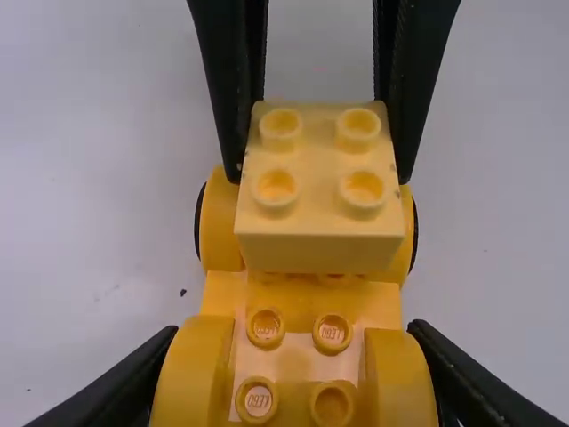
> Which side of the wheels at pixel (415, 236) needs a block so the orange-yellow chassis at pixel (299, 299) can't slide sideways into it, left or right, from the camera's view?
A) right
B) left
B) left
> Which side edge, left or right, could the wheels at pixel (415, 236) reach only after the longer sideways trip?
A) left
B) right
A) left
